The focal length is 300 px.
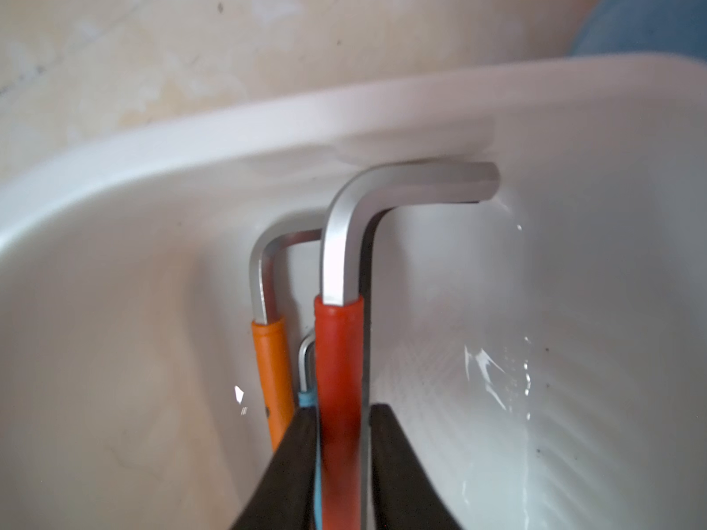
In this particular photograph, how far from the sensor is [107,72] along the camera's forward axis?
0.084 m

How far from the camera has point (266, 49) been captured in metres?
0.092

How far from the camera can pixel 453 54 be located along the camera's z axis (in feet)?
0.341

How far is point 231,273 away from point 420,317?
0.233ft

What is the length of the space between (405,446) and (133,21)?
0.135 metres

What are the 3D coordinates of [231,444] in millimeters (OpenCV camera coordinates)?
(-46, 63, 110)

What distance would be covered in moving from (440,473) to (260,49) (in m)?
0.168

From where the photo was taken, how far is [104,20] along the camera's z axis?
0.268 ft

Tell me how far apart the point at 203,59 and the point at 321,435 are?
4.33 inches

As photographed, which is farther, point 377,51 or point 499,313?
point 499,313

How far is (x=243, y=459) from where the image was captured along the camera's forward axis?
0.371 ft

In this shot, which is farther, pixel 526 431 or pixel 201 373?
pixel 526 431

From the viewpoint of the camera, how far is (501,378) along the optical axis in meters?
0.129

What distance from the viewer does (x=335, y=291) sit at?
0.251 ft

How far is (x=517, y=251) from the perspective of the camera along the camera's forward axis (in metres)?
0.116

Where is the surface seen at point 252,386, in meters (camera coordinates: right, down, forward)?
(-0.038, 0.042, 0.108)

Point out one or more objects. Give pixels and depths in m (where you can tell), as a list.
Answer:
- red-sleeved key [336,366]: 0.078 m
- white storage box [234,133]
- orange-sleeved key [273,366]: 0.095 m

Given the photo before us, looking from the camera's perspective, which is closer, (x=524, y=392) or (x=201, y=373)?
(x=201, y=373)
